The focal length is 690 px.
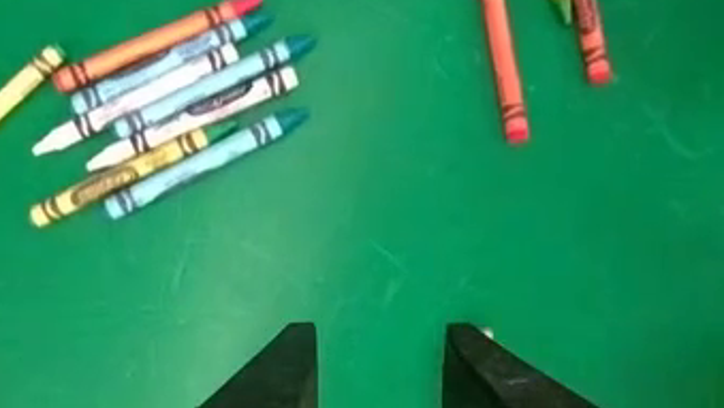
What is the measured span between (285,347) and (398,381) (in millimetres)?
183

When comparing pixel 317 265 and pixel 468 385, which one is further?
pixel 317 265

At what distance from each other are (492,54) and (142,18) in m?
0.148

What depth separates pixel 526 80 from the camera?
295 millimetres

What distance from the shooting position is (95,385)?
267 mm

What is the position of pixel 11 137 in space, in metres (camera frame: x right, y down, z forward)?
(-0.147, -0.028, 0.285)

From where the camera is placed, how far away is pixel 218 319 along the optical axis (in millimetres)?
273

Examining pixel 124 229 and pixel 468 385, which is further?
pixel 124 229

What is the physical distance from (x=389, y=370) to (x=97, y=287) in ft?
0.402

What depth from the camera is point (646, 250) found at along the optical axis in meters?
0.282

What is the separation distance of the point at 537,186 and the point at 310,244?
0.311 feet

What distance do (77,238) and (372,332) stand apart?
0.126 metres

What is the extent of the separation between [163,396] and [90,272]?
0.058 metres

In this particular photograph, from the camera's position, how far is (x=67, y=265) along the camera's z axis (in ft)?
0.904

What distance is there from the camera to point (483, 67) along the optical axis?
29.5 cm

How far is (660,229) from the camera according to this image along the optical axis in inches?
11.18

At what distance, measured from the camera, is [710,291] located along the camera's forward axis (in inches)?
11.01

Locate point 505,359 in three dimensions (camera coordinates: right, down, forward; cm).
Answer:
(1.9, 2.1, 9.3)

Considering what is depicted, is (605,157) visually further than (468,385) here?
Yes

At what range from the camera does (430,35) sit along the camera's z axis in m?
0.298

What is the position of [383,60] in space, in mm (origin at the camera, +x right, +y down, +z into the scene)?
(8, -59, 295)
